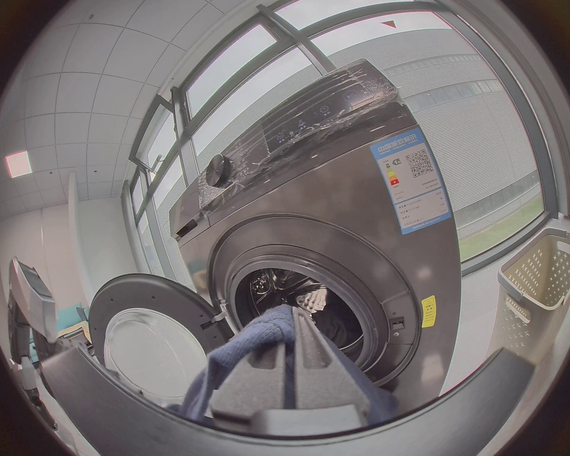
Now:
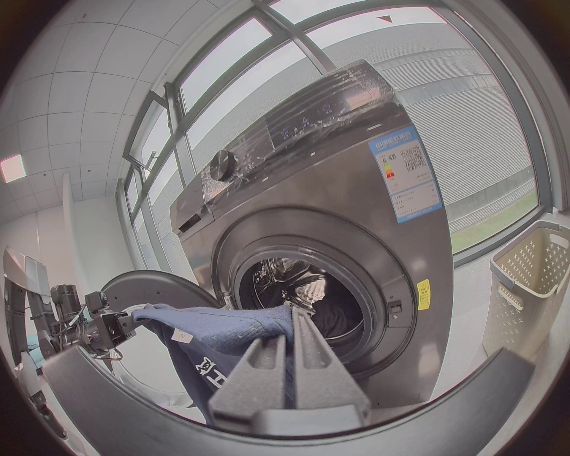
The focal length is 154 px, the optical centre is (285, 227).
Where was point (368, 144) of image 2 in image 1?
[370, 148]
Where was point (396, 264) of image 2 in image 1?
[400, 279]
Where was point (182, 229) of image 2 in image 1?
[179, 234]
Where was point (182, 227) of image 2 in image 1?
[179, 232]
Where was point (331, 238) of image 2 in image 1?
[329, 249]
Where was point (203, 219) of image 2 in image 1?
[199, 224]
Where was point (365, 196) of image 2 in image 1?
[367, 205]
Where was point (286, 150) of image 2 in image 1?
[281, 155]
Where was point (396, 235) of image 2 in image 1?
[400, 248]
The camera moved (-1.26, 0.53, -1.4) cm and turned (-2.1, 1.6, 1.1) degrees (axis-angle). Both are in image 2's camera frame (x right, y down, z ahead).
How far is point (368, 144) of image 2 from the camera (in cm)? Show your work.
Same point in image 1: (370, 148)
Lens distortion: too large to triangulate
Depth ≈ 16.6 cm
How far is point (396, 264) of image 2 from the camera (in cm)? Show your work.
Same point in image 1: (400, 279)
Lens distortion: too large to triangulate
Depth ≈ 18.7 cm
